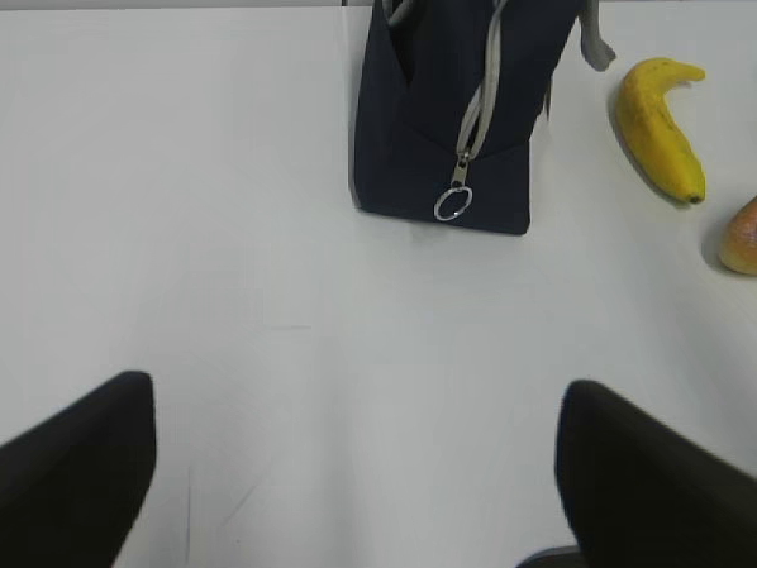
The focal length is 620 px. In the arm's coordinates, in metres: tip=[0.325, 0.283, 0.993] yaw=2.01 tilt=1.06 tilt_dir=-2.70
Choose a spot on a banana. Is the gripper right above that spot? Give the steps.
Banana: at (662, 127)
Where the gripper would land: below the picture
Gap right in the picture ≈ 0.219 m
Gap up in the picture ≈ 0.326 m
Picture right, in the arm's axes = (cos(yaw), sin(yaw)) = (cos(2.01), sin(2.01)) = (-0.425, 0.905)
Picture up, in the arm's axes = (-sin(yaw), cos(yaw)) = (-0.905, -0.425)
Move = gap right * picture right + gap up * picture up = 0.219 * (-0.425, 0.905) + 0.326 * (-0.905, -0.425) = (-0.388, 0.060) m
New position = tip + move = (0.325, 0.283) + (-0.388, 0.060) = (-0.063, 0.343) m
Length of the move = sqrt((-0.388)^2 + 0.060^2) = 0.393 m
Lined up (within 0.02 m)? 0.393 >= 0.02, so no
